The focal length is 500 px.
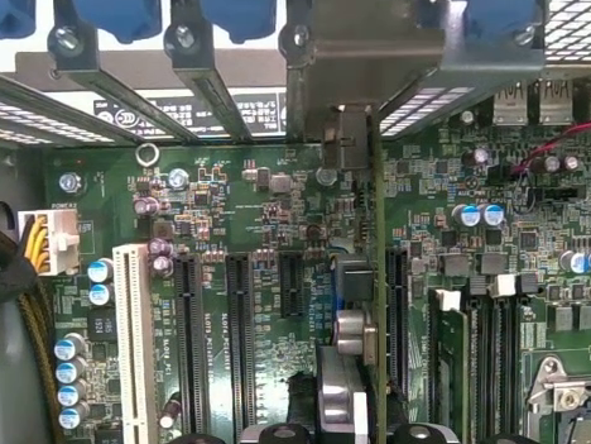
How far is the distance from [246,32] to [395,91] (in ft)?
0.13

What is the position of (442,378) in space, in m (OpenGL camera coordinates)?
(0.058, -0.061, -0.190)

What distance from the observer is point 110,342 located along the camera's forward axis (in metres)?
0.20

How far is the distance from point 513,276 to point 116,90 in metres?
0.15

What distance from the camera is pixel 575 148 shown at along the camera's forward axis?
7.84 inches

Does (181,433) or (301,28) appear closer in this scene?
(301,28)

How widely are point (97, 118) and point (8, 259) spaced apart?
0.06 metres

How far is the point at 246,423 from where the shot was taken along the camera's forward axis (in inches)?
7.88

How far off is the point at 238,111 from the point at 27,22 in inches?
2.45

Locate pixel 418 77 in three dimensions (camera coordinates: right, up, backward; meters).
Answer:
(0.024, 0.029, -0.099)

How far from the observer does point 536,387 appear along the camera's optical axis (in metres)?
0.20

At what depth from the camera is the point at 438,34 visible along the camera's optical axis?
3.46 inches

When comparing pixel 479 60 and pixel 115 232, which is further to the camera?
pixel 115 232

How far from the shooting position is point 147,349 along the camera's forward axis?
0.19m

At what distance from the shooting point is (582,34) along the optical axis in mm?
135

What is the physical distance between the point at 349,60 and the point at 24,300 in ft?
0.51

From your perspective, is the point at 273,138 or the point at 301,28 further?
the point at 273,138

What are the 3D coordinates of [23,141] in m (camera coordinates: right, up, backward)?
(-0.092, 0.027, -0.171)

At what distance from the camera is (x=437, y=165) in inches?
7.83

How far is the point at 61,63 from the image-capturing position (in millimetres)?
90

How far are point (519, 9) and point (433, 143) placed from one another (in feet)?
0.40
